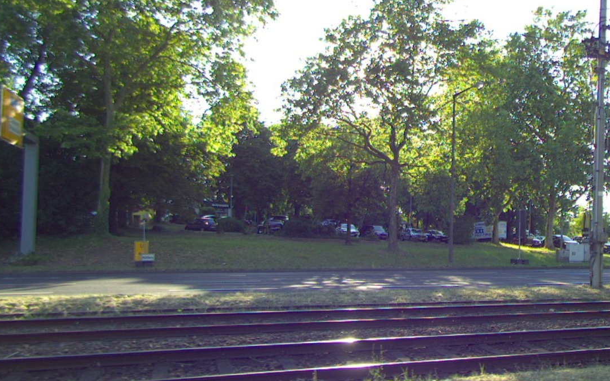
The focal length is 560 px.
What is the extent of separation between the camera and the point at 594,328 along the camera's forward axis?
8.20 metres

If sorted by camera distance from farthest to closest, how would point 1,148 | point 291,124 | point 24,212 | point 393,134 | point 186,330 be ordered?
point 393,134, point 291,124, point 1,148, point 24,212, point 186,330

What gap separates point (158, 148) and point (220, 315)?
92.7 ft

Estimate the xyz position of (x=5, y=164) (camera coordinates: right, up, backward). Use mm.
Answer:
(-14966, 1185, -31539)

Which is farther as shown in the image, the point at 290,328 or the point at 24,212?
the point at 24,212

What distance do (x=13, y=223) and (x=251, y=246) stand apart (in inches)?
455

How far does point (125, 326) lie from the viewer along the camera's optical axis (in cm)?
973

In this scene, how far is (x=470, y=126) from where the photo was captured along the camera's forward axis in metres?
33.2

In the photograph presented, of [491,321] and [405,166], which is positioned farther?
[405,166]

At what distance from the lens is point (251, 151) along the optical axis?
2675 inches

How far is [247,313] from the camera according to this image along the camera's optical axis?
10.5m

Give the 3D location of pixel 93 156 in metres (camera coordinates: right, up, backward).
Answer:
(-11.70, 1.75, -34.15)

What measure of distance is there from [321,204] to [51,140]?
59.5ft

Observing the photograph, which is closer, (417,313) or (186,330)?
(186,330)

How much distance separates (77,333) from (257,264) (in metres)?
19.8

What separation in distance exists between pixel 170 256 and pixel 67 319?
66.3ft

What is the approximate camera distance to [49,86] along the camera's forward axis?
38854 millimetres

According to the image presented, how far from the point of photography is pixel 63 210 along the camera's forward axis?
3247 cm

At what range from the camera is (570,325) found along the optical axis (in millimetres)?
8898

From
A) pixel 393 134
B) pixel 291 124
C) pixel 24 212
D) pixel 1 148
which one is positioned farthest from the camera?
pixel 393 134

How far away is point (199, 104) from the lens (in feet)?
118

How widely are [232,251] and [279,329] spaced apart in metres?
22.7

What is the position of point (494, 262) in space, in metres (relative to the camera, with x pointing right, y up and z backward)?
(10.95, -3.96, -30.95)
